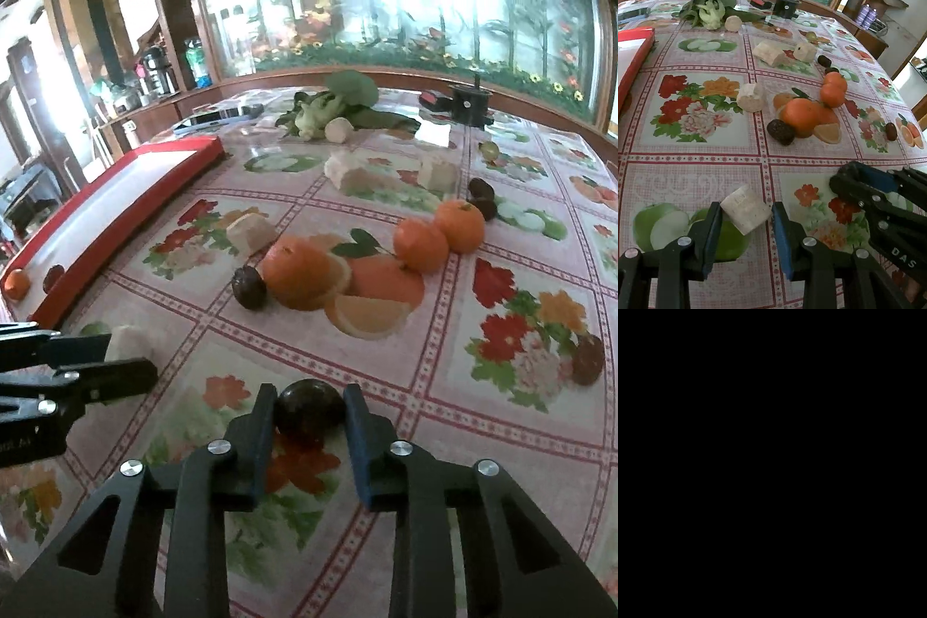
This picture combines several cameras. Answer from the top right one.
How far apart are the pale cream chunk at pixel (745, 209) and the flowered tablecloth at pixel (696, 175) in real space, point to point in centimeters? A rough figure will do. -> 5
The pale cream chunk at pixel (745, 209) or the flowered tablecloth at pixel (696, 175): which one is farther away from the camera? -> flowered tablecloth
Is the width of the pale cream chunk at pixel (745, 209) above 4.5 cm? (Y/N) -> N
